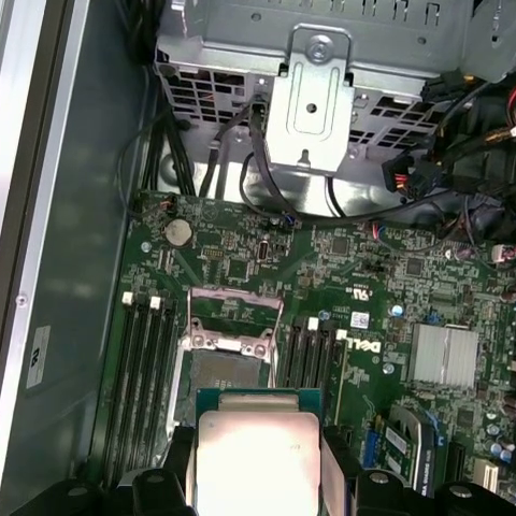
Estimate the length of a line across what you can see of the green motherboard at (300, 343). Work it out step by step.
Real size ~ 30.1 cm
Endpoints: (111, 337), (511, 351)
Size in pixels = sqrt((511 - 111)**2 + (351 - 337)**2) = 400 px
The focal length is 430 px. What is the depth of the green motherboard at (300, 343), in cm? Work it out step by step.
Depth = focal length * real size / size in pixels = 430 * 30.1 / 400 = 32.4 cm
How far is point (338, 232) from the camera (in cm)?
32.6
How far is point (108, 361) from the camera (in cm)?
32.1
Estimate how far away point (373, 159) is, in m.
0.34
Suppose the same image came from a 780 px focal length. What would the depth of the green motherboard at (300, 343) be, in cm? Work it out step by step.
Depth = focal length * real size / size in pixels = 780 * 30.1 / 400 = 58.7 cm
